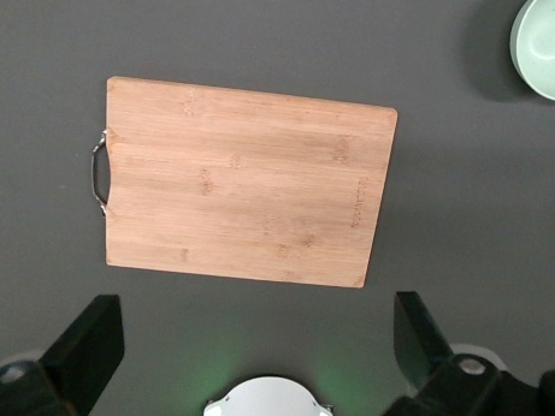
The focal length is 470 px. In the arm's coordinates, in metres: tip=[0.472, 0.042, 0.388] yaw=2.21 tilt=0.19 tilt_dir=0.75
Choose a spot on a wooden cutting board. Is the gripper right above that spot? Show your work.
Wooden cutting board: at (241, 184)
Going straight down, the gripper lands at: (272, 109)
Gap right in the picture ≈ -0.040 m
Gap up in the picture ≈ -0.090 m
Picture right, in the arm's axes = (cos(yaw), sin(yaw)) = (cos(2.21), sin(2.21)) = (-0.597, 0.803)
Picture up, in the arm's axes = (-sin(yaw), cos(yaw)) = (-0.803, -0.597)
Move = gap right × picture right + gap up × picture up = -0.040 × (-0.597, 0.803) + (-0.090) × (-0.803, -0.597) = (0.096, 0.022) m
Target = tip + move = (0.472, 0.042) + (0.096, 0.022) = (0.568, 0.064) m
Distance to move = √(0.096² + 0.022²) = 0.098 m
Lined up (within 0.02 m)? 0.098 ≥ 0.02, so no
